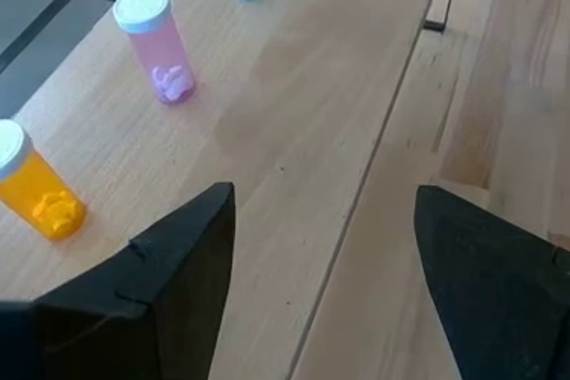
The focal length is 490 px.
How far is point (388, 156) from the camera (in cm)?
40.7
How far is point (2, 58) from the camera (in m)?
1.799
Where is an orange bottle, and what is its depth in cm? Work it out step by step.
Location: (0, 162)
Opposite edges: (6, 204), (42, 155)
Size in pixels = √((42 − 6)² + (204 − 155)²) = 61 px
True size ≈ 2.4 cm
Depth = focal length × true size / size in pixels = 490 × 2.4 / 61 = 19.3 cm
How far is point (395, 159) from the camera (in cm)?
40.4
